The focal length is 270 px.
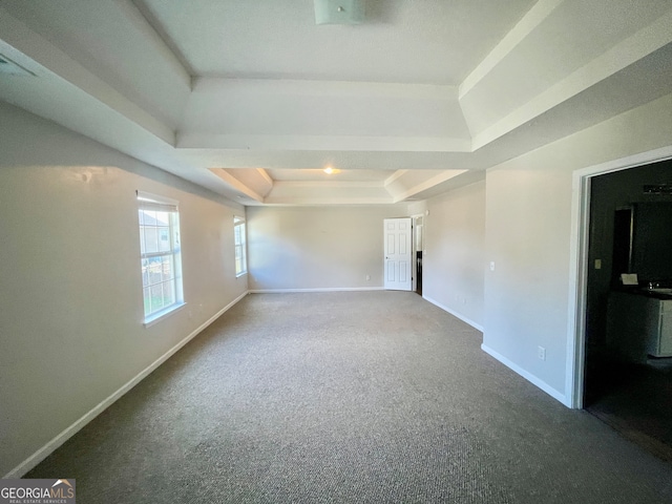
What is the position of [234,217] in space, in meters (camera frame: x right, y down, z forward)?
(-2.41, -0.81, 6.31)

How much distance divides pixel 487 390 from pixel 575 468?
87cm

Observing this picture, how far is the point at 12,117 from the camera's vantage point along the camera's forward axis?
5.35ft

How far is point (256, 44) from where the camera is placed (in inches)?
71.2

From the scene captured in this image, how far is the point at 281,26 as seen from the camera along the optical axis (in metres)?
1.66

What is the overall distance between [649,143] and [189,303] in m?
4.96

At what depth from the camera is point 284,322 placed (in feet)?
15.2

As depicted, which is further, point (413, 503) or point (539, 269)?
point (539, 269)

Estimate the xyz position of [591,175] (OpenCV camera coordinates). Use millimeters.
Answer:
(1995, -594, 2072)

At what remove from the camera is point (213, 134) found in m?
2.45

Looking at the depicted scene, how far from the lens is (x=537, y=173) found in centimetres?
255

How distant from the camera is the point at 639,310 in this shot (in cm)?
298

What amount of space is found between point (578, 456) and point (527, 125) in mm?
2327

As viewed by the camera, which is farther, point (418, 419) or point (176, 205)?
point (176, 205)

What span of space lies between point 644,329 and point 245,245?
23.9 feet

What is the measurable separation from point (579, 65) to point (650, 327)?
3.11 m

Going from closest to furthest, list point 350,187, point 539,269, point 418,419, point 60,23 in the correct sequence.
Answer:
1. point 60,23
2. point 418,419
3. point 539,269
4. point 350,187

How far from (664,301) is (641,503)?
7.99ft

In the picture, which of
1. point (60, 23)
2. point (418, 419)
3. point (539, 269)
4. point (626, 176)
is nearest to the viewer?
point (60, 23)

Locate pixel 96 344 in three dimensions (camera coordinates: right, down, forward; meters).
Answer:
(-2.00, 0.78, 2.21)

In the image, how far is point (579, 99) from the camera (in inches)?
64.9

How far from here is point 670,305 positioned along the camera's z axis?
280 cm

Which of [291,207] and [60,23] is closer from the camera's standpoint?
[60,23]
